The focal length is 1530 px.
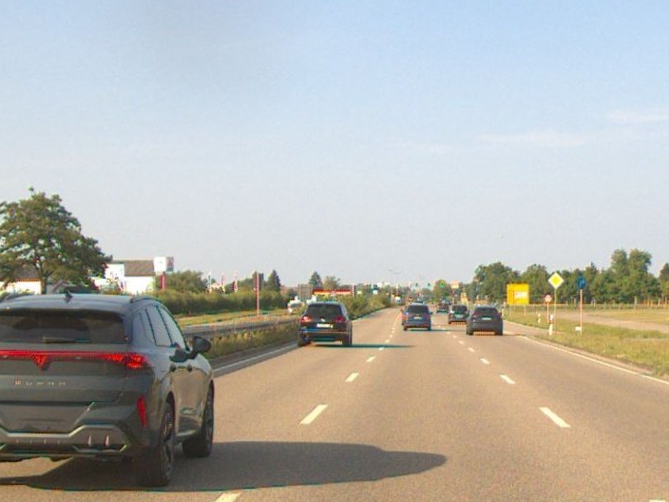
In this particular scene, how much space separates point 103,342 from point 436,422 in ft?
31.6

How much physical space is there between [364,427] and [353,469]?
5130mm

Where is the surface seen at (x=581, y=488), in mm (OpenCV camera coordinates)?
(2135, 1964, 13145)

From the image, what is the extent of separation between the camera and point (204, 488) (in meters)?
13.2

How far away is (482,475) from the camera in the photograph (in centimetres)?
1420

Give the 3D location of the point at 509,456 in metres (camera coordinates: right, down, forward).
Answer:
(1.83, 2.06, 15.95)

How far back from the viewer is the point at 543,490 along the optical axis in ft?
42.9

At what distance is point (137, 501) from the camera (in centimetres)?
1213

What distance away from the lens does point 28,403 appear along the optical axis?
11.5 m

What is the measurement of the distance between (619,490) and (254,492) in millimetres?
3130

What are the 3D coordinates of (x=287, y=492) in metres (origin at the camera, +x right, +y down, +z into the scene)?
(-0.39, 1.93, 12.96)

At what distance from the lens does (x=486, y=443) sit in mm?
17564

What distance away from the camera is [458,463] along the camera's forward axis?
50.6 feet

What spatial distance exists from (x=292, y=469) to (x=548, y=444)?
3.90 metres

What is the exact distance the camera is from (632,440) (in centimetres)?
1816

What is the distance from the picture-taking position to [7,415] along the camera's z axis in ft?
38.1
